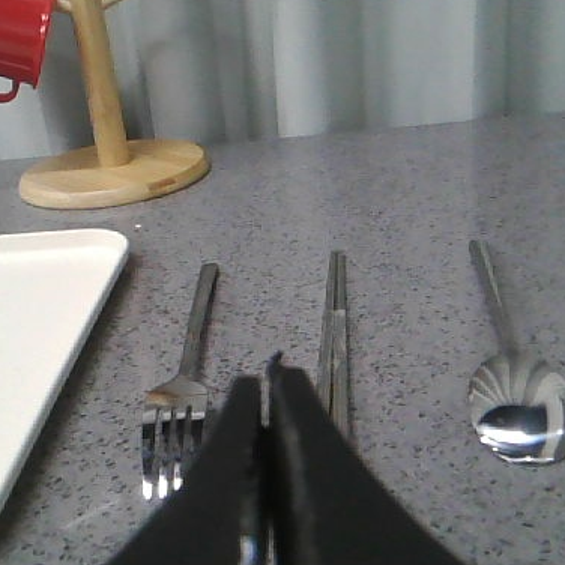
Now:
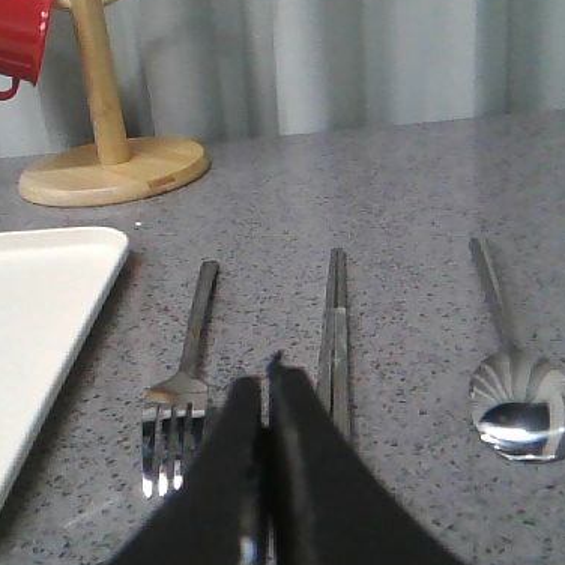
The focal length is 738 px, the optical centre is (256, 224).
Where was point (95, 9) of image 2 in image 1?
[95, 12]
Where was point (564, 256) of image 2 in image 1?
[563, 258]
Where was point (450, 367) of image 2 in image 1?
[448, 369]
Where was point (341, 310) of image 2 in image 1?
[341, 312]
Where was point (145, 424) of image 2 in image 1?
[144, 426]
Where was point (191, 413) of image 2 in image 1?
[191, 416]
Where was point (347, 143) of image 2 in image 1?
[347, 145]
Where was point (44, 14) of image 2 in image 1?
[44, 17]
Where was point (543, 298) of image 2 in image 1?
[542, 300]
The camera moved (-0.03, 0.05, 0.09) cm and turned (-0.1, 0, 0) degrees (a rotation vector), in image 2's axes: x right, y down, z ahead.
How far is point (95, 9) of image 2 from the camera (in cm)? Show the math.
Match in image 1: (95, 12)
Lens distortion: small
With the camera's turn undone = (95, 12) rotated by (0.1, 0, 0) degrees = (95, 11)
Shift in y = 11 - 9 = 2 px, too small to triangulate
Depth by eye ~ 53.9 cm
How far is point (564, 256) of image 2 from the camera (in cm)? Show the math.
Match in image 1: (563, 258)
Lens distortion: small
With the camera's turn undone = (563, 258) rotated by (0.1, 0, 0) degrees = (563, 257)
Shift in x = 563 - 564 = -1 px, too small to triangulate
Depth by eye ~ 38.7 cm
